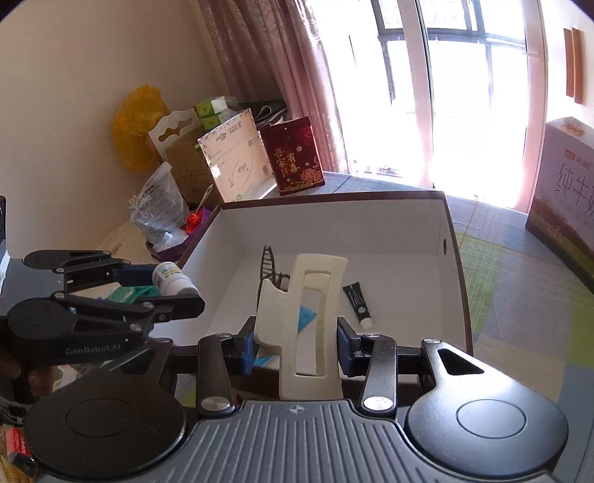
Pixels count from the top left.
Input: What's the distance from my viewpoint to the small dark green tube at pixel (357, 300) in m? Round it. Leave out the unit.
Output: 0.37
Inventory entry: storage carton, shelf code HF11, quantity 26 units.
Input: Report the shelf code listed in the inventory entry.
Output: HF11
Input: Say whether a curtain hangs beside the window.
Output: Yes, it does.
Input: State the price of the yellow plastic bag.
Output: Can't tell from the photo.
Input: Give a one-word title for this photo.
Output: Robotics
